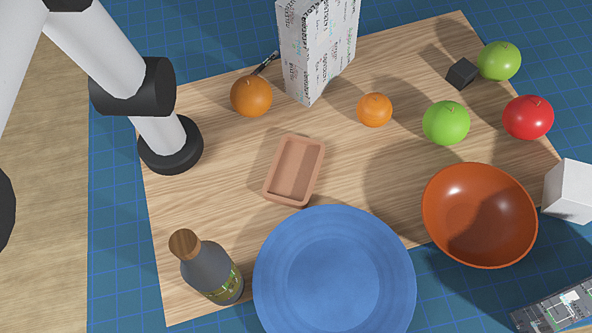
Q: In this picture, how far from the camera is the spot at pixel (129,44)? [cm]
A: About 51.4 cm
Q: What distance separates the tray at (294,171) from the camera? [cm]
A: About 72.8 cm
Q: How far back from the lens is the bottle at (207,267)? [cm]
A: About 49.0 cm
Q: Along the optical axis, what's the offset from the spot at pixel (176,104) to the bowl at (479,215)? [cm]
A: About -12.9 cm
